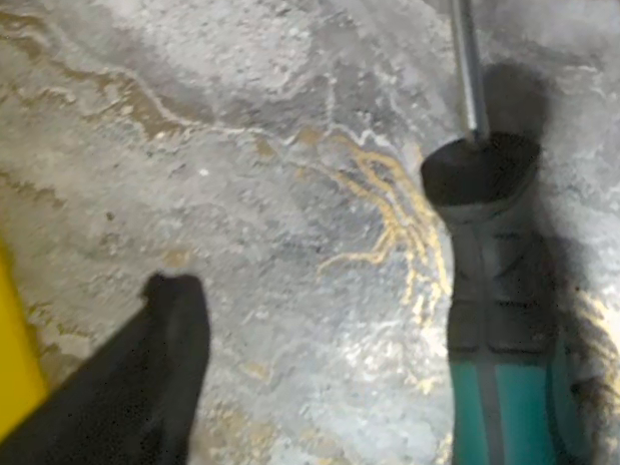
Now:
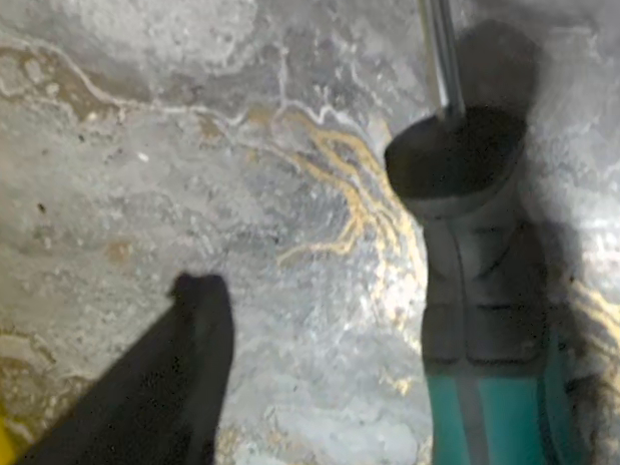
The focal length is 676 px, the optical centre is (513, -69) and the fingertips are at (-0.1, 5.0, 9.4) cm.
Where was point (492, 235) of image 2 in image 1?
[510, 240]
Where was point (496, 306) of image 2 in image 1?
[513, 303]
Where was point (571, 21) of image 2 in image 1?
[580, 61]
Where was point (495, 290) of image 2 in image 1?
[512, 289]
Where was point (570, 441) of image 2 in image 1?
[574, 433]
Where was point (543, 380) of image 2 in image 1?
[551, 374]
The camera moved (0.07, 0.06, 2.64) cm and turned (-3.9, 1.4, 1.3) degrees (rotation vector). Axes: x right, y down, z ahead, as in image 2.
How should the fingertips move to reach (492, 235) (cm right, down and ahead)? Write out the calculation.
In image 1: (510, 240)
Lens distortion: small
Corrected for the turn = (510, 240) rotated by (3.9, -1.4, -1.3) degrees = (500, 186)
Disparity in y = 186 − 235 = -49 px
Pixels from centre = 186 − (-69) = 255 px
Depth = (focal length × move down − pixels from centre × move ahead) ÷ disparity = (676 × 0.06 − 255 × 2.64) ÷ (-49) = (40.56 − 673.2) ÷ (-49) = -632.64 ÷ (-49) = 12.9 cm
Right of the camera ≈ -0.4 cm
Down from the camera ≈ 5.4 cm
Offset = (right, down, depth) − fingertips = (-0.4, 5.4, 12.9) − (-0.1, 5.0, 9.4) = (-0.3, 0.4, 3.5) cm
Would the fingertips close on that exact spot? no
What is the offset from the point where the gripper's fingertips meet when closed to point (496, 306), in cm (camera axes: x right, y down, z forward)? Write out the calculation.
In image 1: (513, 303)
Lens distortion: small
Corrected for the turn = (513, 303) rotated by (3.9, -1.4, -1.3) degrees = (504, 245)
Disparity in y = 245 − 306 = -61 px
Pixels from centre = 245 − (-69) = 314 px
Depth = (focal length × move down − pixels from centre × move ahead) ÷ disparity = (676 × 0.06 − 314 × 2.64) ÷ (-61) = (40.56 − 828.96) ÷ (-61) = -788.4 ÷ (-61) = 12.9 cm
Right of the camera ≈ -0.3 cm
Down from the camera ≈ 6.7 cm
Offset = (right, down, depth) − fingertips = (-0.3, 6.7, 12.9) − (-0.1, 5.0, 9.4) = (-0.2, 1.7, 3.5) cm
Would the fingertips close on that exact spot? no
